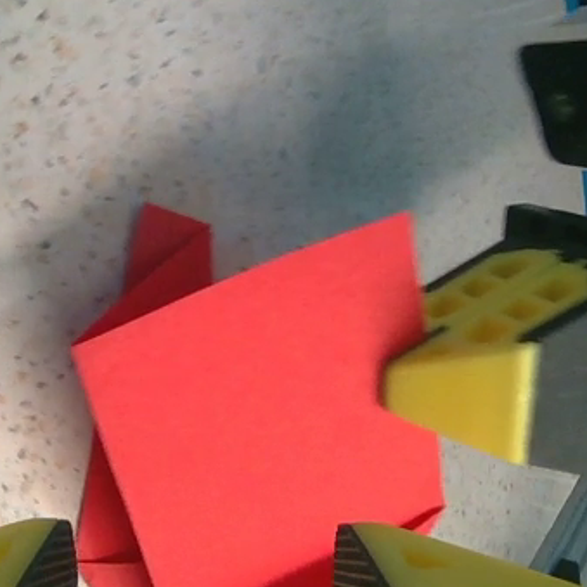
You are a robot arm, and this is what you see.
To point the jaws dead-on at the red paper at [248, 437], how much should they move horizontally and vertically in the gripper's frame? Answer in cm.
It's 1.1 centimeters right and 3.3 centimeters down.
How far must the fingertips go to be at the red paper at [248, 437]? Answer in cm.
7.6 centimeters in a straight line.
